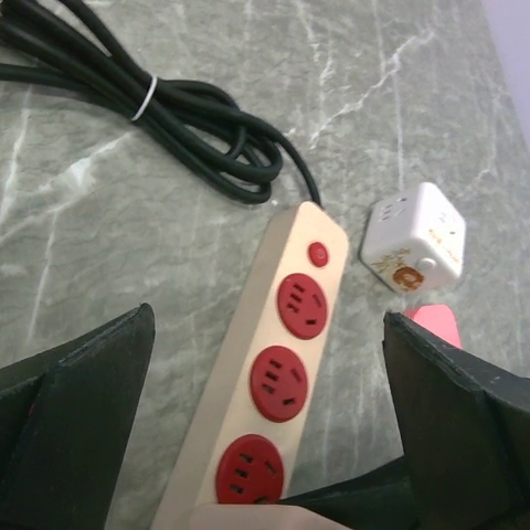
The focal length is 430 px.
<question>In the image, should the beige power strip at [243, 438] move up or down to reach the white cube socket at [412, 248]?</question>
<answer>up</answer>
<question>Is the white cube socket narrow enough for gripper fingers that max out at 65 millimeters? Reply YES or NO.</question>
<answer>NO</answer>
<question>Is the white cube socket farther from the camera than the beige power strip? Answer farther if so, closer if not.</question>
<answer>farther</answer>
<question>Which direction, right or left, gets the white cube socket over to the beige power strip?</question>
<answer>left</answer>
